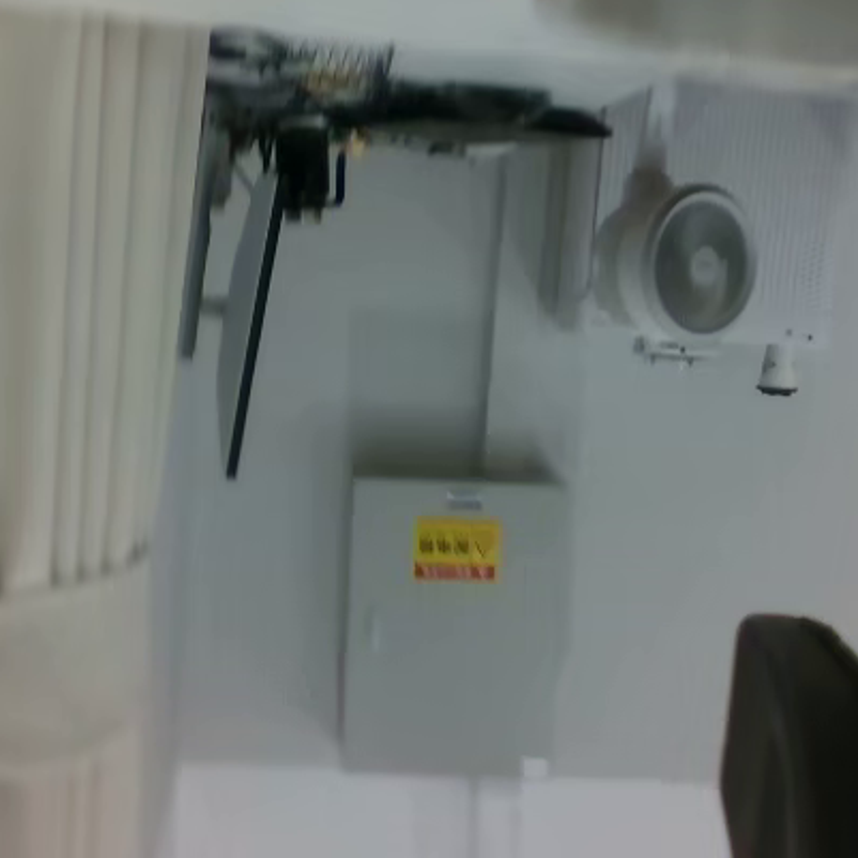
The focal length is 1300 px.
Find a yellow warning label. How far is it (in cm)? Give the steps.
Position in the image: (456, 548)
Edge pixels: (416, 547), (499, 551)
Size in the image = sqrt((499 - 416)^2 + (551 - 547)^2) = 83 px
Real size: about 13.8 cm
Depth = focal length * real size / size in the image = 1300 * 13.8 / 83 = 216.1 cm
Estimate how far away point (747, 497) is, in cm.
217.0
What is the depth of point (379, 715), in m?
2.18
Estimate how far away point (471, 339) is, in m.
2.14
